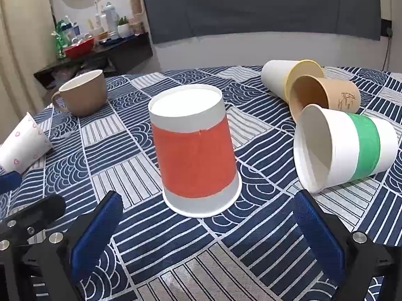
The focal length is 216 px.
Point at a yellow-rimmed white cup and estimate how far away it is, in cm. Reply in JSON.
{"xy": [289, 74], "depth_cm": 25.5}
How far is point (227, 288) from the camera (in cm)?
11.6
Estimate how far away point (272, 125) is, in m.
0.27
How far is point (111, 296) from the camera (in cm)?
11.3
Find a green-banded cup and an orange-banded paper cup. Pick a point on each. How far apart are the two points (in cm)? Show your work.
Green-banded cup: pixel (344, 146), depth ~ 13.2 cm
Orange-banded paper cup: pixel (194, 153), depth ~ 14.3 cm
Offset in the image plane ~ 10.7 cm
Depth offset = 14.3 - 13.2 = 1.1 cm
Straight-line distance = sqrt(offset in the image plane**2 + depth offset**2) = sqrt(10.7**2 + 1.1**2) = 10.8 cm
